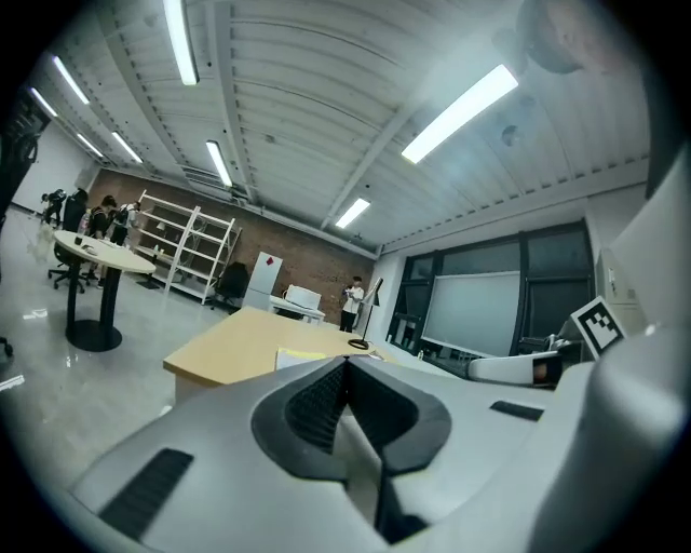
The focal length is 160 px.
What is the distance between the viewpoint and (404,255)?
13.253 ft

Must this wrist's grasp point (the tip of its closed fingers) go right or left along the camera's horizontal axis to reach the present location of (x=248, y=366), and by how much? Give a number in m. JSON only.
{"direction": "left", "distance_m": 0.289}

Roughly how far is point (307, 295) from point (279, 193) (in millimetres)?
2627

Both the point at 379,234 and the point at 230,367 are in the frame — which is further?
the point at 379,234

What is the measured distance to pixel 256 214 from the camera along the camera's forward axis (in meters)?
3.903

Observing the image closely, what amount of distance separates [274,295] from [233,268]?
1.226 meters

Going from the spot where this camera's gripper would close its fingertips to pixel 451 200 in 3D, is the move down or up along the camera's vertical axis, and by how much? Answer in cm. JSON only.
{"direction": "up", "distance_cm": 123.4}

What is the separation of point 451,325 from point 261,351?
2886 millimetres

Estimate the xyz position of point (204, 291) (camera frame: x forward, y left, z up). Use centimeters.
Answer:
(332.7, 348.5, -34.5)

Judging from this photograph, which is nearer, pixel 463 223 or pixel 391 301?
pixel 463 223

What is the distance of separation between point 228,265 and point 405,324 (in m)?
4.564

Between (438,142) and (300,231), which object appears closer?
(438,142)

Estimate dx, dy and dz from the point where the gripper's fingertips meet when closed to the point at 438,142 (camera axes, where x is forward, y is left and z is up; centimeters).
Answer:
(96.6, -82.5, 125.1)

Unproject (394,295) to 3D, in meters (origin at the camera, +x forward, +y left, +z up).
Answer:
(3.893, -1.227, -0.447)

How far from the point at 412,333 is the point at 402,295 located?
975 mm

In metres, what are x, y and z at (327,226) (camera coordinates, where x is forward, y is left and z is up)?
(4.374, 0.468, 1.410)

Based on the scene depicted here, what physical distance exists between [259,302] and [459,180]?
4.152 metres

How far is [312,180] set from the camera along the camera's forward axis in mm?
2690

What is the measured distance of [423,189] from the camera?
2128 mm

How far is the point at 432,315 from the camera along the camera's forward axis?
2.865 meters

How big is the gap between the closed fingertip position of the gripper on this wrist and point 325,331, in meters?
1.202

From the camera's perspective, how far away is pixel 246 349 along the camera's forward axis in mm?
506

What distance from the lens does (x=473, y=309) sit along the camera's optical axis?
2.152 m

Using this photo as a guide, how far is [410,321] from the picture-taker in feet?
11.188

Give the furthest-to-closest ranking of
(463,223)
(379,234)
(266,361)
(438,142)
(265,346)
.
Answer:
(379,234)
(463,223)
(438,142)
(265,346)
(266,361)

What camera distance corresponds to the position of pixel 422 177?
75.43 inches

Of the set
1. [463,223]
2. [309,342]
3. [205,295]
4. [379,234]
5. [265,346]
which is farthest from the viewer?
[379,234]
